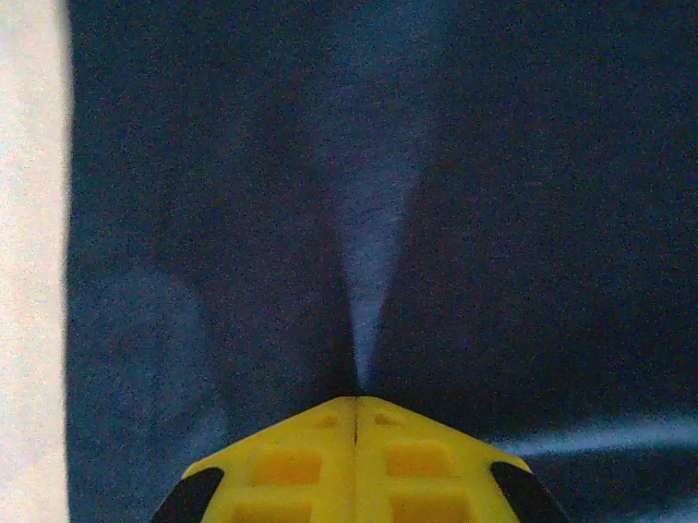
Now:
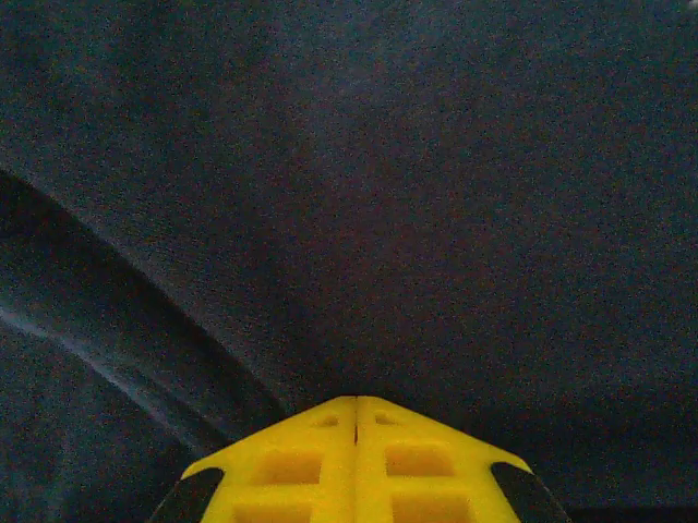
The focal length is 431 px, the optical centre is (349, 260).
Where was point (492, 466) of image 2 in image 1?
on the gripper
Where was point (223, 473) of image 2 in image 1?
on the gripper
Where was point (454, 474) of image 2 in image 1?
on the gripper
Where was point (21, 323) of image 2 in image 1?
out of view
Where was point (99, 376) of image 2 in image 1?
out of view
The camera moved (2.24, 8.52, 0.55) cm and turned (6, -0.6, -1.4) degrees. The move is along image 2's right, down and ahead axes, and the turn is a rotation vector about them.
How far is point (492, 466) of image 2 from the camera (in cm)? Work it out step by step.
Match in image 1: it moves with the camera, so can't triangulate
Depth ≈ 6.3 cm
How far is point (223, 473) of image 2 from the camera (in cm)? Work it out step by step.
Match in image 1: it moves with the camera, so can't triangulate
Depth ≈ 6.2 cm
